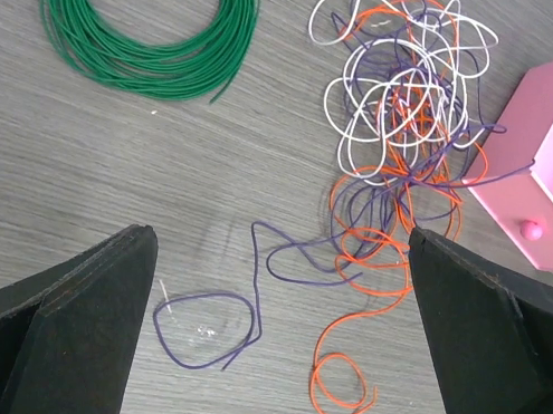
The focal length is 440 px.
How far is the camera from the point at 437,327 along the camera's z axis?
0.123m

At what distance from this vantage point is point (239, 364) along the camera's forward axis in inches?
12.69

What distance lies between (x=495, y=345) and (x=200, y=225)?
9.57 inches

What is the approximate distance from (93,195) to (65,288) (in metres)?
0.204

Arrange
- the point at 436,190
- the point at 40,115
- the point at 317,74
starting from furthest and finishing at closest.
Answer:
the point at 436,190
the point at 317,74
the point at 40,115

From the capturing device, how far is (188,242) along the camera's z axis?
30.8 centimetres

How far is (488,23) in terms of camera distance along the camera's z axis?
0.439 m

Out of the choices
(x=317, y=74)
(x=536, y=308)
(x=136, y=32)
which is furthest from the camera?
(x=317, y=74)

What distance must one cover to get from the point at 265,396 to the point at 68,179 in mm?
206

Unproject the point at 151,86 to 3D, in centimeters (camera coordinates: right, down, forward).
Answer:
(-8.4, -8.1, 29.2)

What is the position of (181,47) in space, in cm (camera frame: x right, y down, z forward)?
(-6.5, -11.0, 29.9)

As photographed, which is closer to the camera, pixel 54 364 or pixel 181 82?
pixel 54 364

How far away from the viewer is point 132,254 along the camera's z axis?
5.09 inches

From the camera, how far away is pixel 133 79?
28.5 centimetres

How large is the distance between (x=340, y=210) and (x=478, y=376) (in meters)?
0.265

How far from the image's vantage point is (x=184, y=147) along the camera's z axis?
12.08 inches

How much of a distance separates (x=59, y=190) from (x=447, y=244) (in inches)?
9.40

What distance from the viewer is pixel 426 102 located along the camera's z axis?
1.277ft

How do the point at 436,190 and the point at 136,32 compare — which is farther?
the point at 436,190

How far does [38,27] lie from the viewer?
26.8 cm

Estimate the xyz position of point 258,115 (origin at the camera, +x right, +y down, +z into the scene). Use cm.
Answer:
(-1.3, -6.9, 33.0)

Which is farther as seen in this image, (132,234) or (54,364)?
(132,234)

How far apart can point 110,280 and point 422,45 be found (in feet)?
1.223
